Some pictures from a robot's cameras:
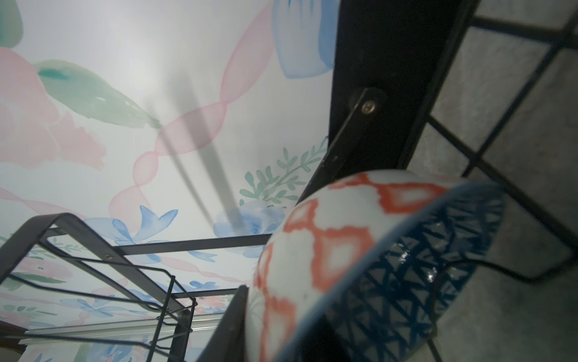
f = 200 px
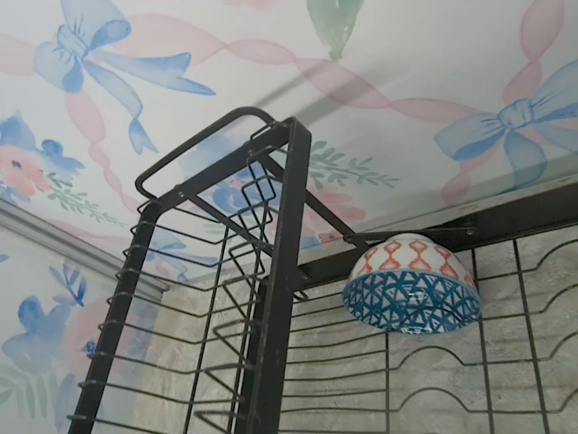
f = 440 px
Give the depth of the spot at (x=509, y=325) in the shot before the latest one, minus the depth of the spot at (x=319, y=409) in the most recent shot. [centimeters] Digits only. -38.0
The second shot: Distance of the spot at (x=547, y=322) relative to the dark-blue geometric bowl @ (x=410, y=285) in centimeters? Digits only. 11.0
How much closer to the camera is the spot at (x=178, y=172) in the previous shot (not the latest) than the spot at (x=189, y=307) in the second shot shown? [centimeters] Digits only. 52.2
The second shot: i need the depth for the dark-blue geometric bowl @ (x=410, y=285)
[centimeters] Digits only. 35.4
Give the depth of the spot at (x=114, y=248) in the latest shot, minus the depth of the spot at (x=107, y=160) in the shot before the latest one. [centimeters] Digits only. 55.7
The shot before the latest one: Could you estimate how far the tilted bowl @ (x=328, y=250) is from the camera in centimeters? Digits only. 5.8
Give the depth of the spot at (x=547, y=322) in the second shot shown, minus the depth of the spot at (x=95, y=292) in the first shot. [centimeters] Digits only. -12.7
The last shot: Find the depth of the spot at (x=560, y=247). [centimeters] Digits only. 37.2
